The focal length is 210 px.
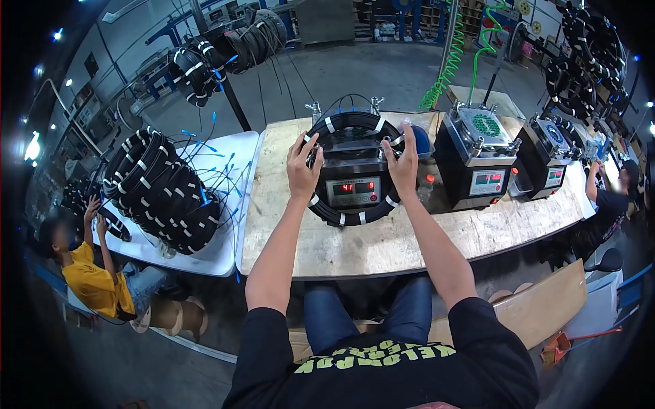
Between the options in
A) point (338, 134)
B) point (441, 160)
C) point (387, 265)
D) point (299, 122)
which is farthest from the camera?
point (299, 122)

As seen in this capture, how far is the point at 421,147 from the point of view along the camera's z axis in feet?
2.488

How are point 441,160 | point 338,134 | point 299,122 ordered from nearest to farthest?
1. point 338,134
2. point 441,160
3. point 299,122

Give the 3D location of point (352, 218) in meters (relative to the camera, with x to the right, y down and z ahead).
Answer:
(0.030, 0.078, 0.582)

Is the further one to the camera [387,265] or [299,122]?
[299,122]

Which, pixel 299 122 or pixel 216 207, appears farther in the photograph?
pixel 299 122

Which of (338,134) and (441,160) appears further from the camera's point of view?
(441,160)

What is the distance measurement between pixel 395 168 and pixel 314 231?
0.354m

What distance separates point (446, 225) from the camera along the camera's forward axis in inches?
26.22

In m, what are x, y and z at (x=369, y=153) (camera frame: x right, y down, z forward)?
(0.078, -0.104, 0.584)

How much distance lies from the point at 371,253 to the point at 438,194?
338 mm

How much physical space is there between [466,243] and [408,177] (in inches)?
14.75

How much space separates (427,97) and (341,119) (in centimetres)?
66.0

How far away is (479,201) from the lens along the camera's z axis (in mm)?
665

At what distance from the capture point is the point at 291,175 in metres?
0.493

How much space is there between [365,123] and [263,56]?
747 millimetres

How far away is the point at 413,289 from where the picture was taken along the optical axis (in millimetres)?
651

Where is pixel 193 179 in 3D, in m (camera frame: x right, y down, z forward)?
(-0.536, -0.041, 0.623)

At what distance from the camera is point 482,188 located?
580 millimetres

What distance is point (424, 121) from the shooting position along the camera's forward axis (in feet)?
2.472

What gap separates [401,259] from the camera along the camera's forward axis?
0.626 metres

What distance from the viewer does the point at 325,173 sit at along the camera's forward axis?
0.578m

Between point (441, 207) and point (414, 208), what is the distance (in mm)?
316
